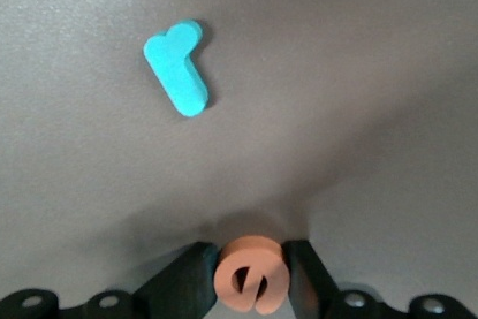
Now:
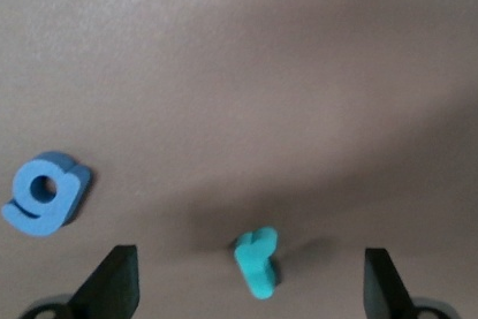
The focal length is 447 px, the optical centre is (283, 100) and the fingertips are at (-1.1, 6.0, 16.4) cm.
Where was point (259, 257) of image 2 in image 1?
[178, 52]
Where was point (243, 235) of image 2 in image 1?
[154, 34]
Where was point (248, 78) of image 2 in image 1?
out of view
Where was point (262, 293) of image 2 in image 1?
[189, 106]
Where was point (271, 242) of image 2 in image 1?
[192, 33]
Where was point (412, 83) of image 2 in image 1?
out of view
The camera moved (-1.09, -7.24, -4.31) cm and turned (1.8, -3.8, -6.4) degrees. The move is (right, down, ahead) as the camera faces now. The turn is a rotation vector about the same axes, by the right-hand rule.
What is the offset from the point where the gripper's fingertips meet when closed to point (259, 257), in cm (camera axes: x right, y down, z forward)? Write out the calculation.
Match in image 1: (178, 52)
Lens distortion: small
Corrected for the turn = (178, 52) rotated by (-1.8, 3.8, 6.4) degrees = (214, 57)
Shift in y = 57 - 257 = -200 px
Pixels from centre = 57 - 100 = -43 px
Depth = (focal length * move down - pixels from centre * move ahead) / shift = (447 * (-7.24) - (-43) * (-4.31)) / (-200) = (-3236.28 - 185.33) / (-200) = -3421.61 / (-200) = 17.1 cm
Right of the camera = (x - centre x) * depth / focal length = (259 - 283) * 17.1 / 447 = -0.9 cm
Down from the camera = (y - centre y) * depth / focal length = (257 - 100) * 17.1 / 447 = 6.0 cm
Offset = (right, down, depth) - fingertips = (-0.9, 6.0, 17.1) - (-1.1, 6.0, 16.4) = (0.2, 0.0, 0.7) cm
Would the fingertips close on that exact spot? maybe
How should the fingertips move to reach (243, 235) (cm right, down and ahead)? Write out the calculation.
Match in image 1: (154, 34)
Lens distortion: small
Corrected for the turn = (154, 34) rotated by (-1.8, 3.8, 6.4) degrees = (193, 37)
Shift in y = 37 - 235 = -198 px
Pixels from centre = 37 - 100 = -63 px
Depth = (focal length * move down - pixels from centre * move ahead) / shift = (447 * (-7.24) - (-63) * (-4.31)) / (-198) = (-3236.28 - 271.53) / (-198) = -3507.81 / (-198) = 17.7 cm
Right of the camera = (x - centre x) * depth / focal length = (243 - 283) * 17.7 / 447 = -1.6 cm
Down from the camera = (y - centre y) * depth / focal length = (235 - 100) * 17.7 / 447 = 5.3 cm
Offset = (right, down, depth) - fingertips = (-1.6, 5.3, 17.7) - (-1.1, 6.0, 16.4) = (-0.5, -0.7, 1.3) cm
Would the fingertips close on that exact spot? maybe
